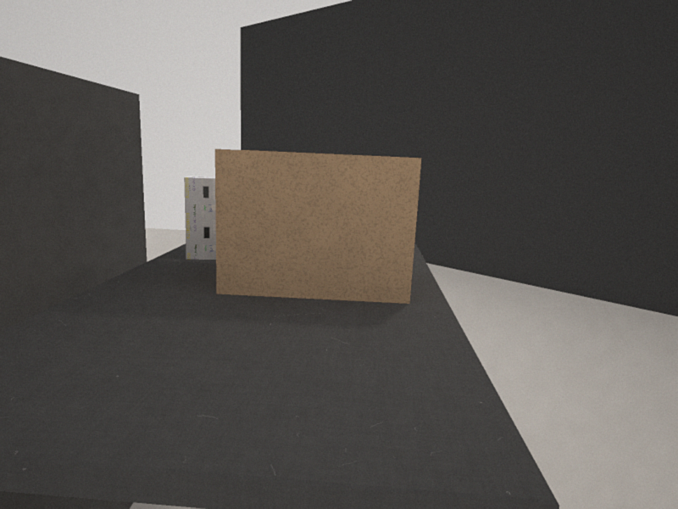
The spot at pixel (225, 230) is at a depth of 688 millimeters.
Comparing the spot at pixel (137, 231) and the spot at pixel (457, 467), the more distant object is the spot at pixel (137, 231).
The image puts the spot at pixel (204, 263) at a depth of 896 millimeters.
The spot at pixel (646, 381) appears at a camera distance of 2147 millimeters.
The spot at pixel (297, 264) sits 696 millimeters from the camera.
In camera coordinates, the spot at pixel (106, 97) has a depth of 1035 millimeters.
The actual distance between the spot at pixel (646, 381) and the spot at pixel (106, 97) is close to 2460 millimeters.
